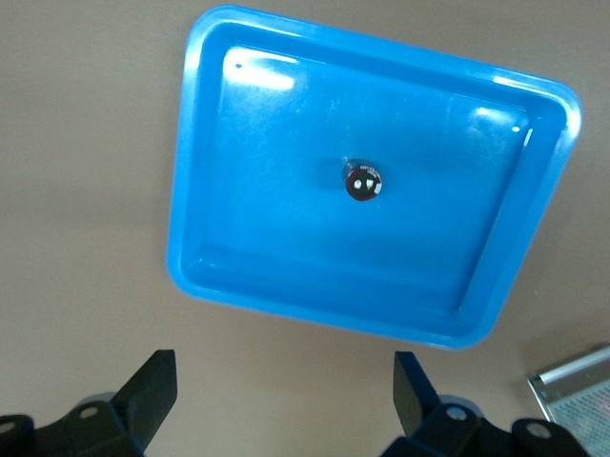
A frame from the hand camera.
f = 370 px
Question: What's the range from the camera to the surface at (x=254, y=331) in centimetres? A rough figure will do.
Answer: 42

Question: From the camera, how far is the surface at (x=373, y=415) in centimetres? A rough figure will do.
Answer: 46

Question: Camera distance of the surface at (x=510, y=231) in centimetres? A rough figure will do.
Answer: 35

Question: depth from camera for the surface at (x=564, y=430)
[centimetres] A rough figure will do.
Answer: 10

Question: I'd like the distance from the camera to the surface at (x=463, y=149). [centimetres] A rough figure will do.
Answer: 34

Question: What's the distance from my viewpoint to the surface at (x=319, y=351) in centimetres? A rough figure will do.
Answer: 43

Question: Give the depth of the surface at (x=21, y=227) relative to the camera. [centimetres] A rough figure will do.
Answer: 38

